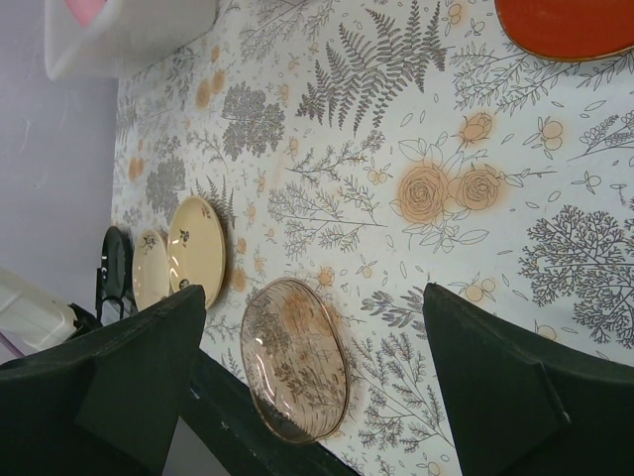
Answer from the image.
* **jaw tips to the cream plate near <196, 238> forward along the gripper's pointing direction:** 10.1 inches
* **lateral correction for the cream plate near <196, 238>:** left 6.4 inches
